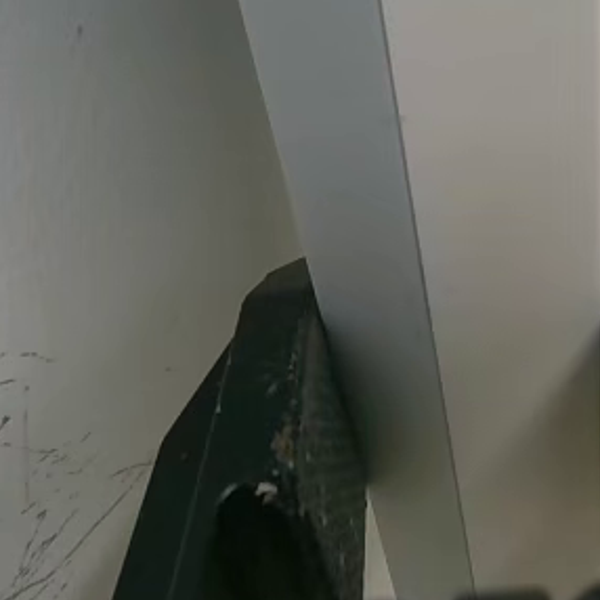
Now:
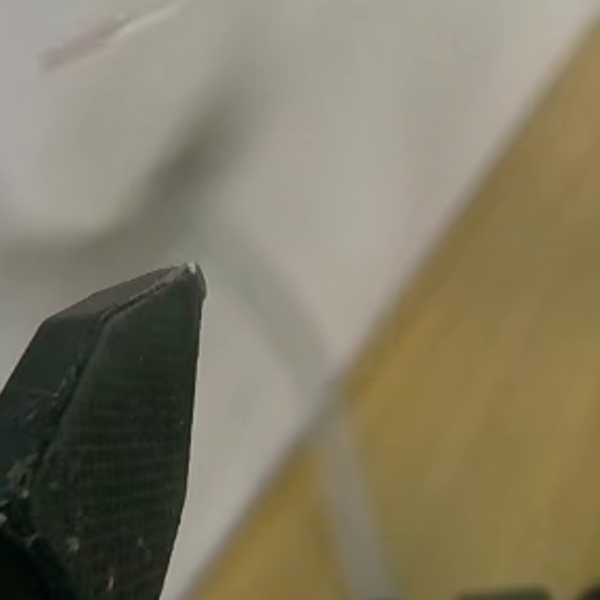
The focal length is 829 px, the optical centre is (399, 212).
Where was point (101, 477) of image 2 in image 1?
on the gripper
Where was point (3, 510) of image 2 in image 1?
on the gripper
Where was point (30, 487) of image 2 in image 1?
on the gripper
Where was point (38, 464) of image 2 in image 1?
on the gripper
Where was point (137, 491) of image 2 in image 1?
on the gripper
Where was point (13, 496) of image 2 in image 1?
on the gripper
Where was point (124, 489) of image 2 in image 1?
on the gripper
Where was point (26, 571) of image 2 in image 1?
on the gripper
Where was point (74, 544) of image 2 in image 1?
on the gripper
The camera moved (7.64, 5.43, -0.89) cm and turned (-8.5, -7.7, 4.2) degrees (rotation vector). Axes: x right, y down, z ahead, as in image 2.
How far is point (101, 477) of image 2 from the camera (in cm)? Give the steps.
In image 1: it moves with the camera, so can't triangulate
Depth by eye ≈ 7.2 cm
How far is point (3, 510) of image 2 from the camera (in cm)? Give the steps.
In image 1: it moves with the camera, so can't triangulate
Depth by eye ≈ 6.0 cm
